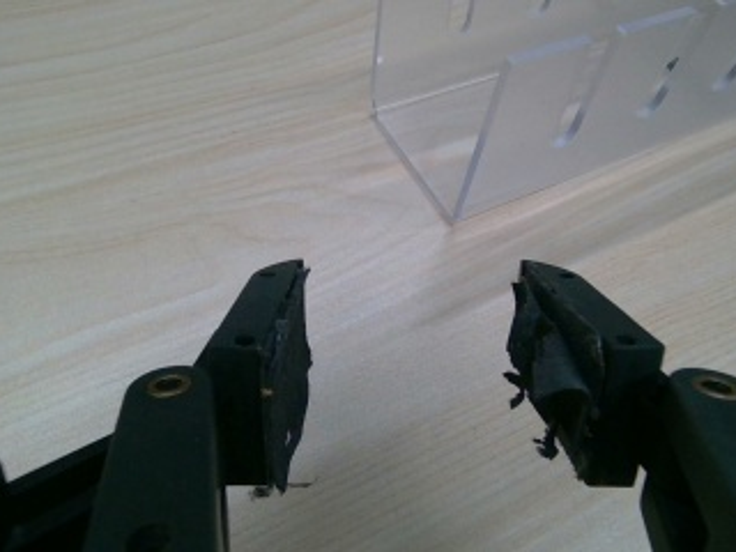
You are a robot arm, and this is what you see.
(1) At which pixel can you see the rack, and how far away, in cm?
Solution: <527, 109>, 14.5 cm
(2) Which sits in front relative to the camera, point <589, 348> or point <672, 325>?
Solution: point <589, 348>
